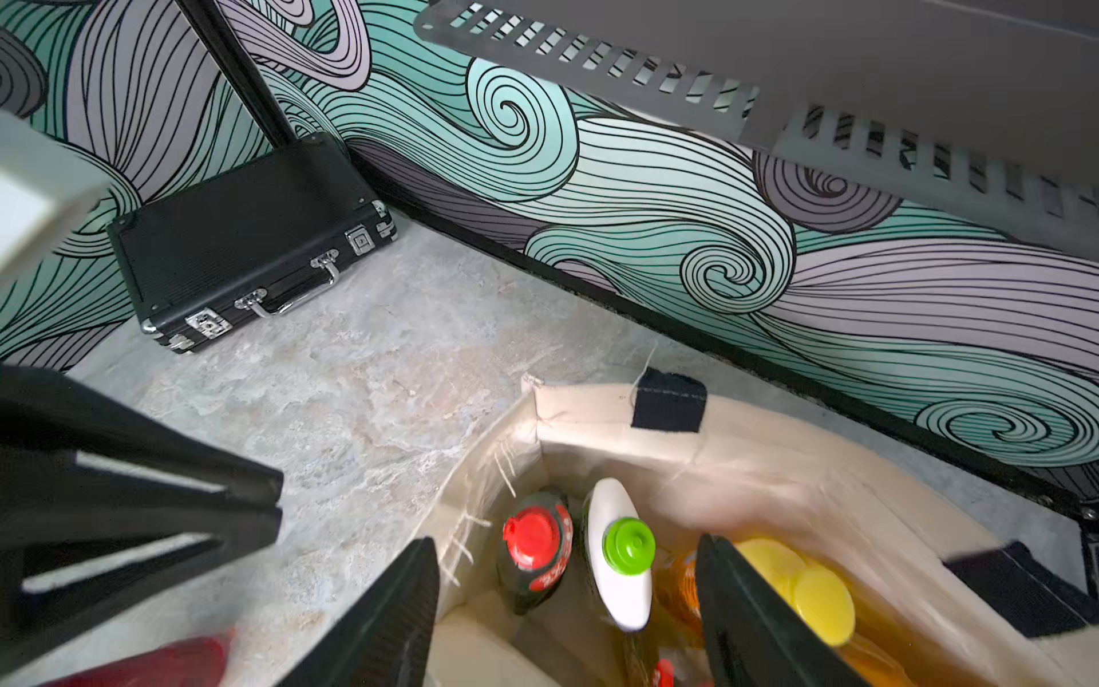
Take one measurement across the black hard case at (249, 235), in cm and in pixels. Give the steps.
Real size ≈ 21.7 cm
Opposite edges: (222, 173), (284, 312)
Size in pixels = √((284 − 222)² + (312 − 173)²) = 152 px
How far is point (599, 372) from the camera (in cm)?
48.5
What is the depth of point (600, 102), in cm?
37.7
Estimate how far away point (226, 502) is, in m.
0.13
